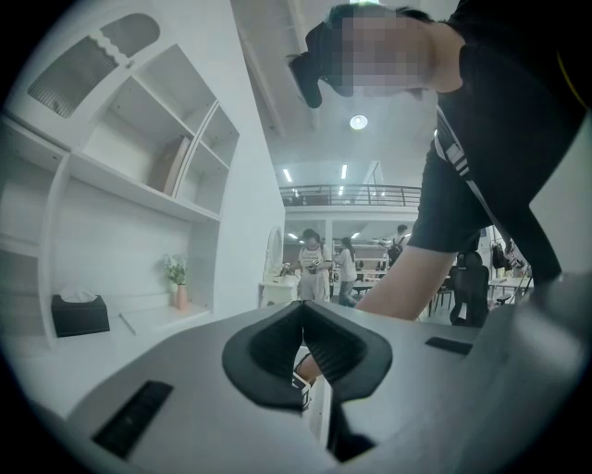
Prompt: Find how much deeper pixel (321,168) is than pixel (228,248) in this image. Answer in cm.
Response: 407

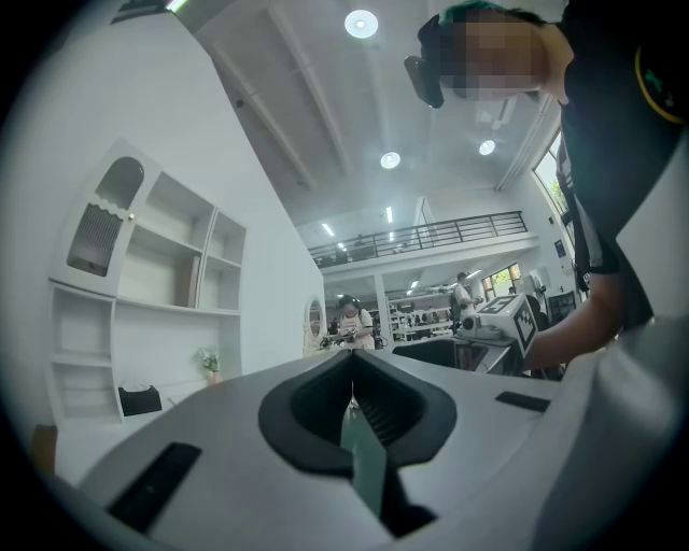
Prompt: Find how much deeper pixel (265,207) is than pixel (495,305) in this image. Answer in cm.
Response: 158

